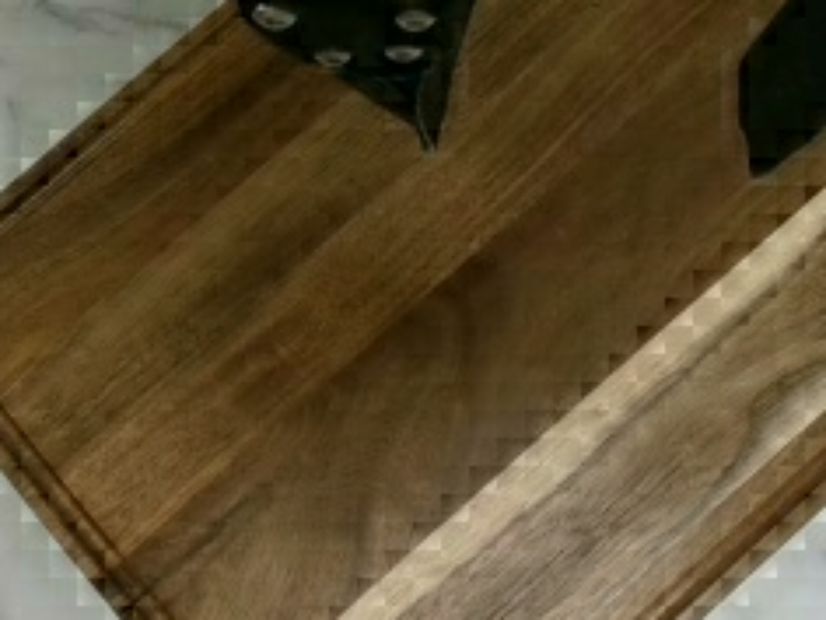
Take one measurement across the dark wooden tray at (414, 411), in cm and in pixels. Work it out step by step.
Real size ≈ 26.7 cm
Edge pixels: (298, 67), (733, 575)
Size in pixels = √((733 − 298)² + (575 − 67)²) = 669 px
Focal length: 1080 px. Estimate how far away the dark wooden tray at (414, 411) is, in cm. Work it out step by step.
Depth = focal length × real size / size in pixels = 1080 × 26.7 / 669 = 43.1 cm
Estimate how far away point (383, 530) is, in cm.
41.6
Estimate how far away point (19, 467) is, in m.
0.43
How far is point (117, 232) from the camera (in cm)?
44.1
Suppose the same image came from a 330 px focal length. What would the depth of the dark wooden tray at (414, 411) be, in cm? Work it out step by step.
Depth = focal length × real size / size in pixels = 330 × 26.7 / 669 = 13.2 cm
